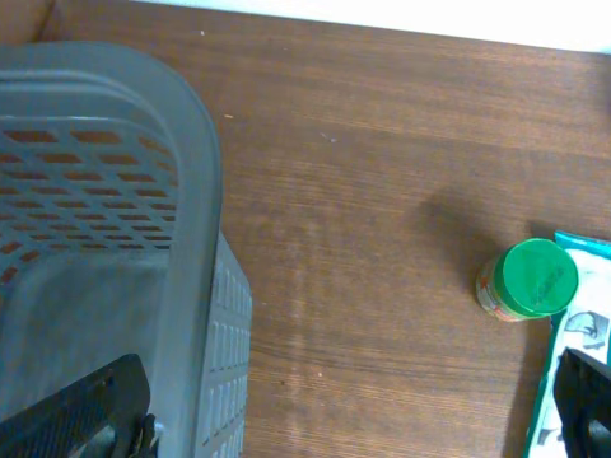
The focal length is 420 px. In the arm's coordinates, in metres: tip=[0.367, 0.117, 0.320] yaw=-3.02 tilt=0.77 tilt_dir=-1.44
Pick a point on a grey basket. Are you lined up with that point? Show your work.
Grey basket: pixel (93, 275)
Spot straight below the gripper: (353, 368)
Offset right in the picture ≈ -0.263 m
Offset up in the picture ≈ 0.084 m
Picture right, in the arm's axes = (cos(yaw), sin(yaw)) = (cos(-3.02), sin(-3.02)) = (-0.993, -0.121)
Picture up, in the arm's axes = (-sin(yaw), cos(yaw)) = (0.121, -0.993)
Move = offset right · picture right + offset up · picture up = -0.263 · (-0.993, -0.121) + 0.084 · (0.121, -0.993) = (0.271, -0.052) m
Target = tip + move = (0.367, 0.117) + (0.271, -0.052) = (0.638, 0.065) m
Distance to move = √(0.271² + (-0.052)²) = 0.276 m
Lined up (within 0.02 m)? 0.276 ≥ 0.02, so no
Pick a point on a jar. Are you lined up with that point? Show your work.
Jar: pixel (528, 277)
Spot straight below the gripper: (353, 368)
Offset right in the picture ≈ 0.150 m
Offset up in the picture ≈ 0.075 m
Picture right, in the arm's axes = (cos(yaw), sin(yaw)) = (cos(-3.02), sin(-3.02)) = (-0.993, -0.121)
Picture up, in the arm's axes = (-sin(yaw), cos(yaw)) = (0.121, -0.993)
Move = offset right · picture right + offset up · picture up = 0.150 · (-0.993, -0.121) + 0.075 · (0.121, -0.993) = (-0.140, -0.093) m
Target = tip + move = (0.367, 0.117) + (-0.140, -0.093) = (0.227, 0.024) m
Distance to move = √((-0.140)² + (-0.093)²) = 0.168 m
Lined up (within 0.02 m)? 0.168 ≥ 0.02, so no
